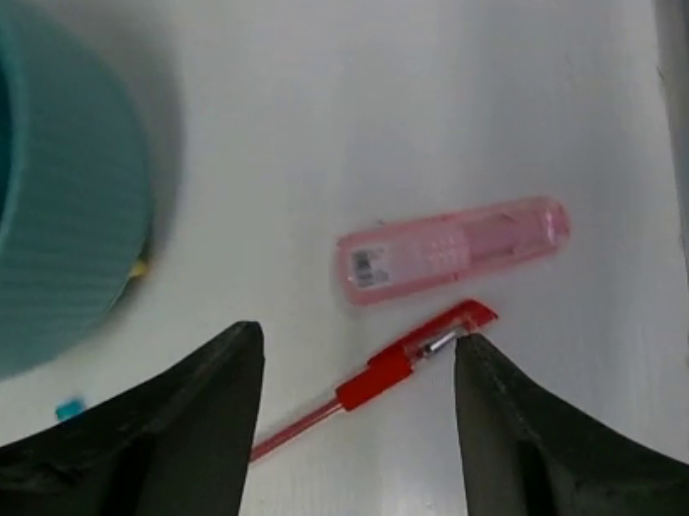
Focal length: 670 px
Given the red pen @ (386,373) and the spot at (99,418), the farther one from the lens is the red pen @ (386,373).
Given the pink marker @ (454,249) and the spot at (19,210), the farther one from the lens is the pink marker @ (454,249).
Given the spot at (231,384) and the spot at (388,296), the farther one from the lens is the spot at (388,296).
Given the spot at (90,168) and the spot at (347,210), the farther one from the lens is the spot at (347,210).
